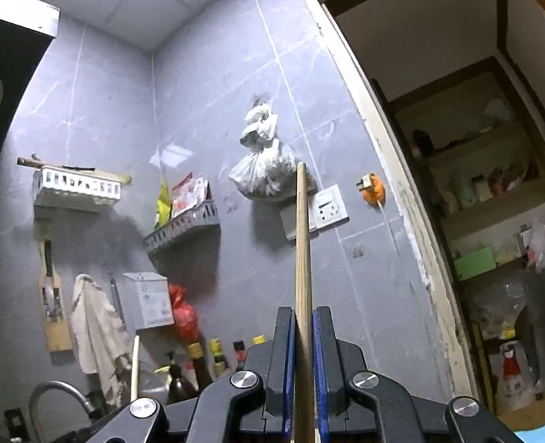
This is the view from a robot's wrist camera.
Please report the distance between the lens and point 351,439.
6.5cm

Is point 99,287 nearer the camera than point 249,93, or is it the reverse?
point 99,287

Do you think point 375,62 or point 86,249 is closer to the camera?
point 86,249

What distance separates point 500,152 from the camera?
159.2cm

